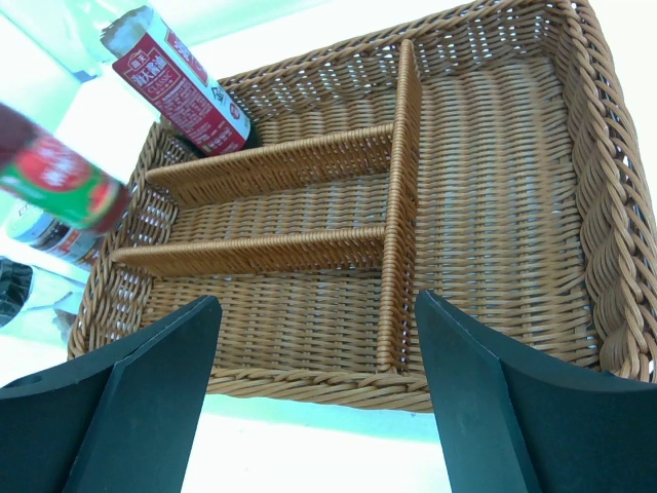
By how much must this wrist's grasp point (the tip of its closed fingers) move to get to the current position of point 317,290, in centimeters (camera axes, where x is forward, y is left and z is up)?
(16.5, 0.5, -1.2)

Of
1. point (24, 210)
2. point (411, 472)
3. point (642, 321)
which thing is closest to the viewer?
point (642, 321)

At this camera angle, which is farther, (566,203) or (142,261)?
(142,261)

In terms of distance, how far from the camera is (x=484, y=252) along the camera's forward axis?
0.893 ft

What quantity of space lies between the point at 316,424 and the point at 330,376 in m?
0.074

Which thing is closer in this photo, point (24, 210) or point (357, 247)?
point (357, 247)

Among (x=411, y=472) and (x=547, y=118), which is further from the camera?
(x=547, y=118)

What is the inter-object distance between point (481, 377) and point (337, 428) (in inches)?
8.29

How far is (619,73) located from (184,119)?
1.119 feet

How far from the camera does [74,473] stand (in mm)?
68

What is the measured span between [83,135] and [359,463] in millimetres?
632

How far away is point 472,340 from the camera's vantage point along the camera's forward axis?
0.094 meters

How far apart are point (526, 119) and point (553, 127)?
0.070ft

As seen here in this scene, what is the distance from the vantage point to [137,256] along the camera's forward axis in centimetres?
34.1

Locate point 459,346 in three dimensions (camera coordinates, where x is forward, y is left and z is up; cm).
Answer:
(9.8, -3.2, -2.4)

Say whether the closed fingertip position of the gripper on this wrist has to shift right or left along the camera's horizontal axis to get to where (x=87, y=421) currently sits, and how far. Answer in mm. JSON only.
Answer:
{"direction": "left", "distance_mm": 37}

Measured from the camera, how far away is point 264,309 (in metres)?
0.326

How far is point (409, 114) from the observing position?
29.7 centimetres

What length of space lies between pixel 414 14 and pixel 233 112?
0.221 metres

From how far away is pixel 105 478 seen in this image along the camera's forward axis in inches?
2.97

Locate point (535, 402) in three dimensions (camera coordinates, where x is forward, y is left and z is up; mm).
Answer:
(62, -32, -23)

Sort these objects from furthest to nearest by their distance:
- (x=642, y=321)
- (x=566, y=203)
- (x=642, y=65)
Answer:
1. (x=642, y=65)
2. (x=566, y=203)
3. (x=642, y=321)

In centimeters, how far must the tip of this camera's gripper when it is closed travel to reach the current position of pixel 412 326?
13.5

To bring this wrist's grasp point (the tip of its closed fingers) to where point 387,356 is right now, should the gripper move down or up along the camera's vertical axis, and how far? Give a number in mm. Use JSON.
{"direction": "down", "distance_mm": 38}

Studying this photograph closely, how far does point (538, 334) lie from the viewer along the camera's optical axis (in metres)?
0.238

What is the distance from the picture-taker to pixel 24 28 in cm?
69.3

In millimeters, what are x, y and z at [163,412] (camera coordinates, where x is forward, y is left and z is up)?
(100, 41, -40)
